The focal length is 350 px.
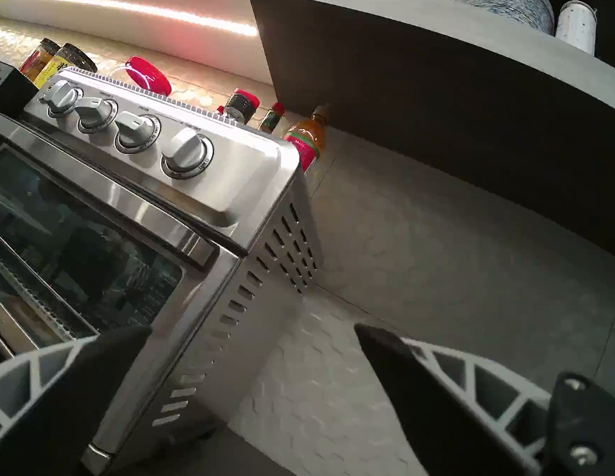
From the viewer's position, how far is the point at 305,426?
56.8 cm

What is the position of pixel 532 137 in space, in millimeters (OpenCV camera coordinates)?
(331, -146, 498)

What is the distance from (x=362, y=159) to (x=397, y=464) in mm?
560

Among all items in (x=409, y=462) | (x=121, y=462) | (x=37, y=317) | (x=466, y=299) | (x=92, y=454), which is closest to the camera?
(x=92, y=454)

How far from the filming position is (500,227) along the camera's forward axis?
641mm

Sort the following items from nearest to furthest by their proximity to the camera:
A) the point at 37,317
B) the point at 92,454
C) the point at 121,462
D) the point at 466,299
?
1. the point at 92,454
2. the point at 121,462
3. the point at 37,317
4. the point at 466,299

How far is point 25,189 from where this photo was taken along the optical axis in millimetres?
320

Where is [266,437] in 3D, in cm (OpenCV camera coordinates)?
(-6.4, 34.6, 56.5)

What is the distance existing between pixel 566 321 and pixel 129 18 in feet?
3.869

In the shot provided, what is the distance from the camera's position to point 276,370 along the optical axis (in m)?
0.600

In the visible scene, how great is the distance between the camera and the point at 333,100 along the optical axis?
655 millimetres

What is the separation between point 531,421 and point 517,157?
0.591 m

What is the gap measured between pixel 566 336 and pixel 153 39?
1140 millimetres

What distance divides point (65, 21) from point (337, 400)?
4.539ft

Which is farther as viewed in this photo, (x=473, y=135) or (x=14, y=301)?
(x=473, y=135)

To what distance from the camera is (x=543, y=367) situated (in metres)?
0.557

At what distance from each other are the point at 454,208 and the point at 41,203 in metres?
0.656

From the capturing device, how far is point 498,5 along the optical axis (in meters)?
0.483

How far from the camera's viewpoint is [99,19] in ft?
2.790

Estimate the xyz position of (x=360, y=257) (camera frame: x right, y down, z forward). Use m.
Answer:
(0.101, 0.034, 0.651)

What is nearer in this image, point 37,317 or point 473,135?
point 37,317

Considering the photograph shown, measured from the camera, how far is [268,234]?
0.981 ft

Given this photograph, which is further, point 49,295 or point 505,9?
point 505,9
